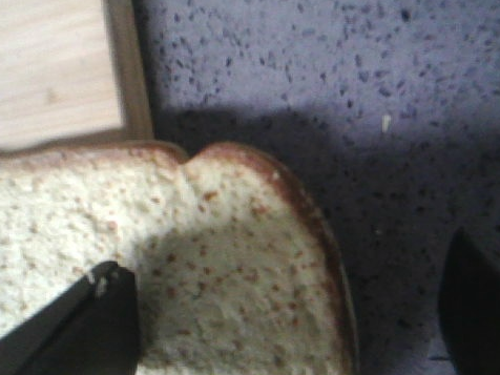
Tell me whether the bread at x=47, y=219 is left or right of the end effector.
Left

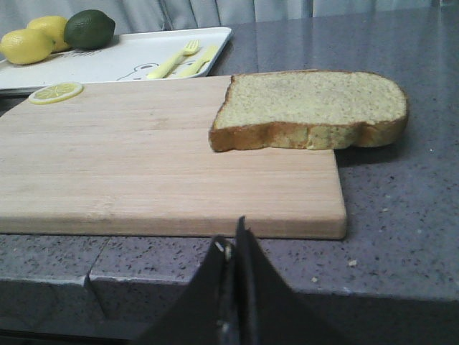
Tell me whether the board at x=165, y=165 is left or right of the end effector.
Left

